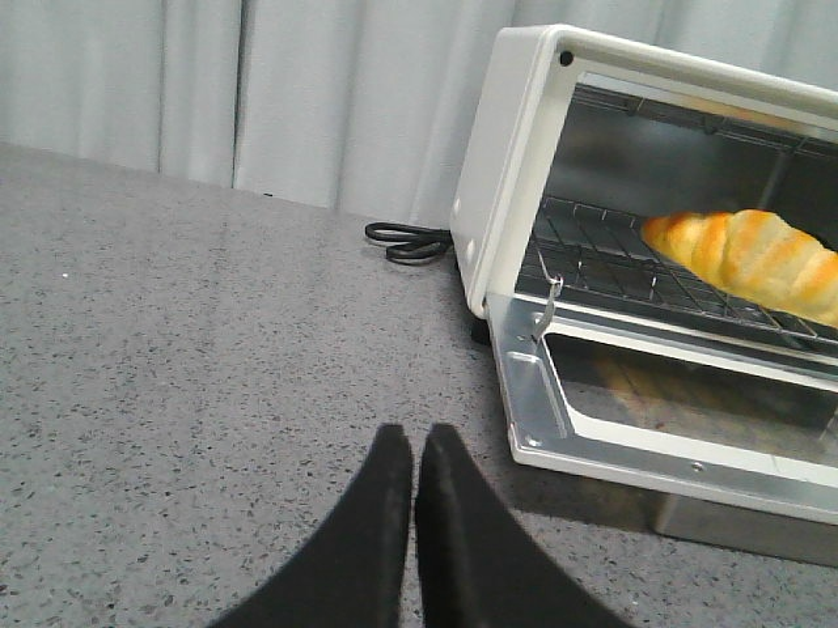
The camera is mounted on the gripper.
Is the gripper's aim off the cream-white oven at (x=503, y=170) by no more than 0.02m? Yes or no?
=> No.
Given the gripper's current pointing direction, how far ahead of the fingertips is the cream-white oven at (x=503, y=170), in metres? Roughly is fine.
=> Something like 0.29m.
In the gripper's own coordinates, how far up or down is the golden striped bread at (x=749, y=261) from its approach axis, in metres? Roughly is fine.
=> You'd move 0.05m down.
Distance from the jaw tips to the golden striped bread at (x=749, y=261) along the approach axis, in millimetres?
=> About 268mm along the axis.
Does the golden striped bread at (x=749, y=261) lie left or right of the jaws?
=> Right, as far as I can tell.
